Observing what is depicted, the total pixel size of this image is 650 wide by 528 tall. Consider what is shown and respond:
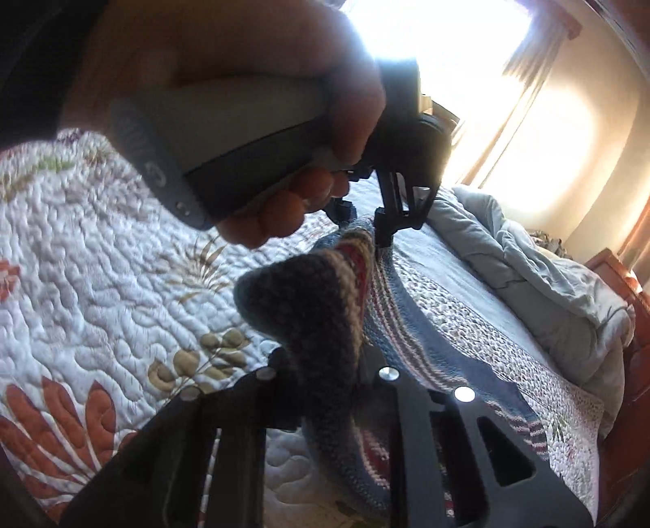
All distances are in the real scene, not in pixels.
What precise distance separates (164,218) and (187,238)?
1.86 inches

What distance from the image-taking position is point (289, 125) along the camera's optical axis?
9.2 centimetres

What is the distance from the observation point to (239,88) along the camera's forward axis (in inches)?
2.61

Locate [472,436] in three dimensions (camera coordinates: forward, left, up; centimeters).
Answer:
(4.6, -3.8, -4.5)

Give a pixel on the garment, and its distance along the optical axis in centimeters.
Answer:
[309, 301], 7.4 centimeters

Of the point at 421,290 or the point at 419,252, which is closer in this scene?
the point at 421,290

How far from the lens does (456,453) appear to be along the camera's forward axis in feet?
0.16

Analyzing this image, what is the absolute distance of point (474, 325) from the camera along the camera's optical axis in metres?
0.44

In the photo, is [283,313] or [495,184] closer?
[283,313]

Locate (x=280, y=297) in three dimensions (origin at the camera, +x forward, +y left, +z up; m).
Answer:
(0.073, 0.014, -0.009)

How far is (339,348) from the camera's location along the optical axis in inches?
3.12

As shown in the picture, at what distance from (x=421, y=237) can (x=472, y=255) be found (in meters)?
0.18

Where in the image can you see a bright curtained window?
(508,102)

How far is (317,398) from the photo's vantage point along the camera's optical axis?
80 mm

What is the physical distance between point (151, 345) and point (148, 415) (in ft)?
0.19

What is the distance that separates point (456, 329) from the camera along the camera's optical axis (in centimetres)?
40.0

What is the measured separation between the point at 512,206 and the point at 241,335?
192.3 centimetres

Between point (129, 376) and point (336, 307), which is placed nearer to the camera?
point (336, 307)

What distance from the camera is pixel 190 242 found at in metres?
0.26
